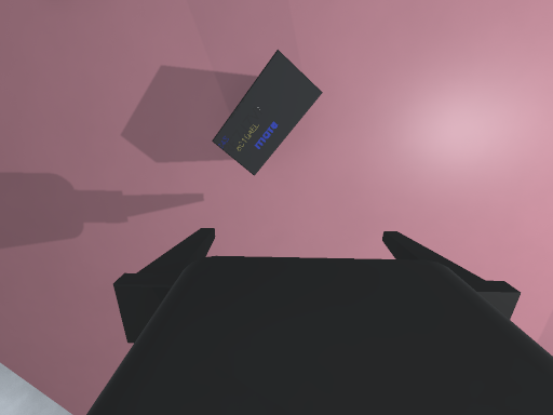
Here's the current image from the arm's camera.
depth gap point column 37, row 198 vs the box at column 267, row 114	0.113 m
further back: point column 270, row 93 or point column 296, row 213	point column 296, row 213
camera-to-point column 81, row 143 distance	0.227 m
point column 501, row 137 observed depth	0.212 m
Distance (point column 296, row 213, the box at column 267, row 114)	0.125 m
